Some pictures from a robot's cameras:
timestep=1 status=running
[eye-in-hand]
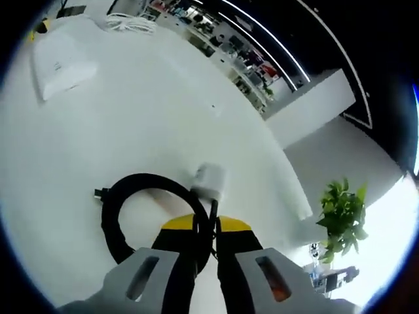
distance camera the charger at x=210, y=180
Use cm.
15.3 centimeters
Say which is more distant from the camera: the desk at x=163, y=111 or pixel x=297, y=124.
pixel x=297, y=124
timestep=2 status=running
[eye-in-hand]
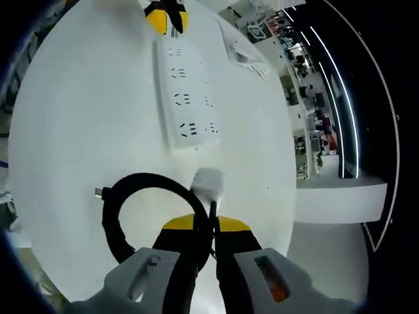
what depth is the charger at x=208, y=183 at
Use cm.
15.4 centimeters
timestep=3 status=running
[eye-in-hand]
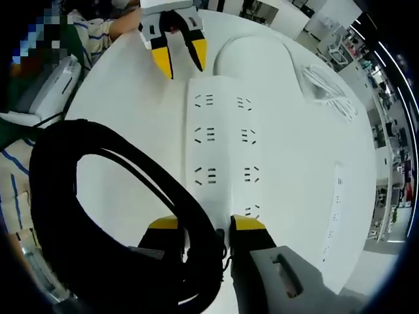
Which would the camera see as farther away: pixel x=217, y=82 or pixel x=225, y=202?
pixel x=217, y=82
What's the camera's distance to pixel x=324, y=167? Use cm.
20.7 centimeters
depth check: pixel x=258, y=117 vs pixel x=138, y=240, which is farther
pixel x=258, y=117
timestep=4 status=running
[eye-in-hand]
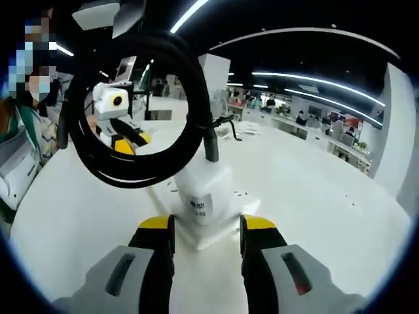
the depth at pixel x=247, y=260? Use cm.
6.1 centimeters
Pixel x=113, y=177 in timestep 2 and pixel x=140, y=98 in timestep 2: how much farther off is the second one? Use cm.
2.8 centimeters
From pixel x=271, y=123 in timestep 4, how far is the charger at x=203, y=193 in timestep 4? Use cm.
270.3 centimeters
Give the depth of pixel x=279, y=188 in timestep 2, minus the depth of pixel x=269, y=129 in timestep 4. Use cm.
-29.4 centimeters
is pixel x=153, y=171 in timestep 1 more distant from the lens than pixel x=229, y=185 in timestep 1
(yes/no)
no
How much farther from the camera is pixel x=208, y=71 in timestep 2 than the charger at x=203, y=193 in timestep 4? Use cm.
17.5 centimeters
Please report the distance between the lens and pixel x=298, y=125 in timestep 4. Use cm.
218.3 centimeters
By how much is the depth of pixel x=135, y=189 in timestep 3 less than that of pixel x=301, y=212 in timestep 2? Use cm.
195.0 centimeters
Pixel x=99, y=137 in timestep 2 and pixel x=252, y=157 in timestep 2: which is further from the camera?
pixel x=252, y=157 in timestep 2
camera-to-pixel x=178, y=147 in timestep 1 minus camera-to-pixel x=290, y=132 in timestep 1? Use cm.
-211.4 centimeters
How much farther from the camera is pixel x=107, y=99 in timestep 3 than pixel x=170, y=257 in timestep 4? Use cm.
10.8 centimeters
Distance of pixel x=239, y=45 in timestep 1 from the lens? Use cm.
345.4 centimeters
